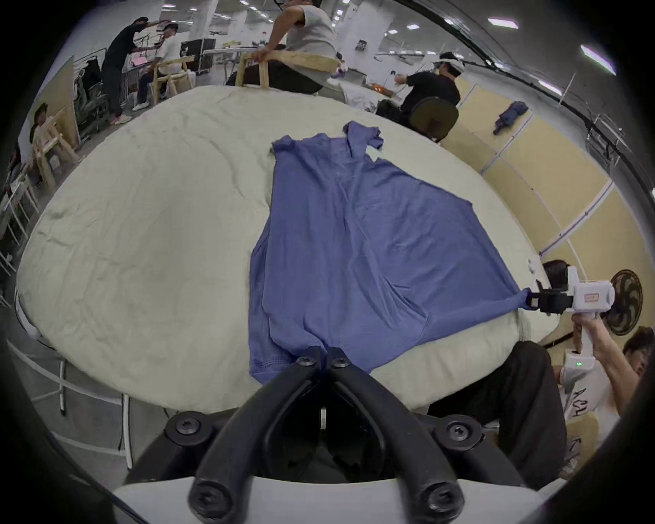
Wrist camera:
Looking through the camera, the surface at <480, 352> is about 22.2 cm away.
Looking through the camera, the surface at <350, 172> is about 33.7 cm away.
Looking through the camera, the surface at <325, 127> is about 46.0 cm away.
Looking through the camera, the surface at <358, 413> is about 6.0 cm away.
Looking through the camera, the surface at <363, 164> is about 37.0 cm away.
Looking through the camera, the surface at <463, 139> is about 155.3 cm away.
